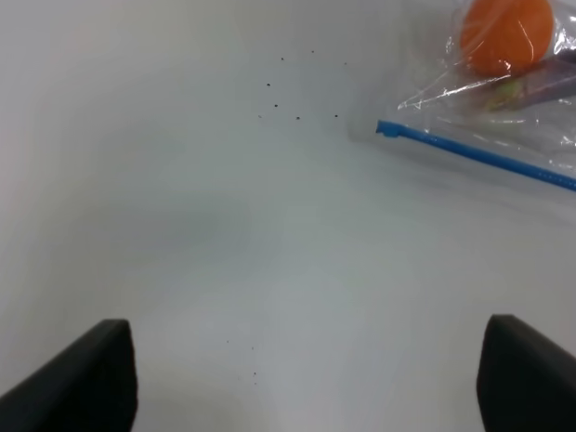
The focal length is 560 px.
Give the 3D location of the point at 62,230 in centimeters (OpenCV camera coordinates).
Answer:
(-18.6, 1.2, 47.1)

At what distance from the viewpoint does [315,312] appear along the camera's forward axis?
44.6 centimetres

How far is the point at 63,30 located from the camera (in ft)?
1.863

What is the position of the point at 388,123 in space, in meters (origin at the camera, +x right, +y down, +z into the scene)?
(0.094, -0.087, 0.528)

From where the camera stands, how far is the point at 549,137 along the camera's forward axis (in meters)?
0.523

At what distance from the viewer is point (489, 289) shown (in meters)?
0.459

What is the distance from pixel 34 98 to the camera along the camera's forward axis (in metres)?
0.527

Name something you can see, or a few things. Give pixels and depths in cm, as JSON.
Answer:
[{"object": "bag", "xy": [511, 99], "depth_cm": 53.1}]

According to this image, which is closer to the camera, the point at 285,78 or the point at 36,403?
the point at 36,403

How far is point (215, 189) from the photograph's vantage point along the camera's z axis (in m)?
0.492

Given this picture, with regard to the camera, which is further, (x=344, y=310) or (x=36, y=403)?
(x=344, y=310)

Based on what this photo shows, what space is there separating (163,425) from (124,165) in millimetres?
222

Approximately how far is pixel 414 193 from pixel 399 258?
6.5 centimetres

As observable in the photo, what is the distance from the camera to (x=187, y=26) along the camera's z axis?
57.7 centimetres

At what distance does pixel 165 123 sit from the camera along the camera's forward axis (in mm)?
521

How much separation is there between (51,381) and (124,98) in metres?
0.471

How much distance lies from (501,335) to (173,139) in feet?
1.432
